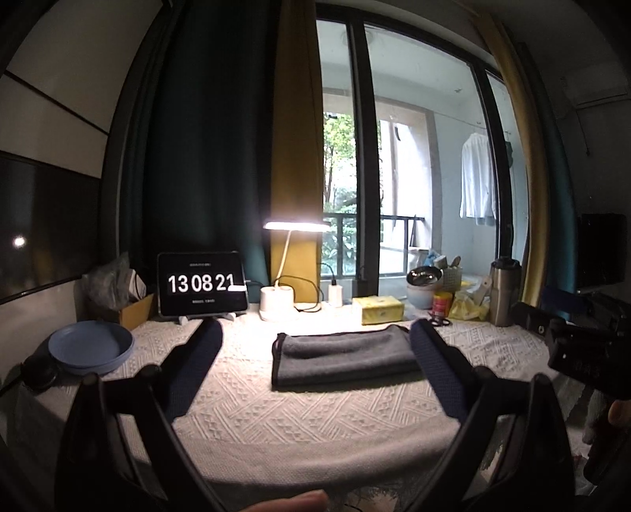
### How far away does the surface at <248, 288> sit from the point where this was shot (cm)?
That's 68.9cm.

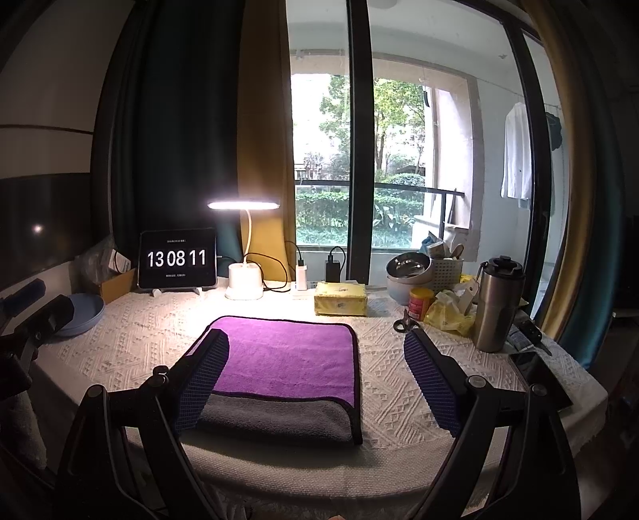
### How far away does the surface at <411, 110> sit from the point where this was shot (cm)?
That's 202.8cm.

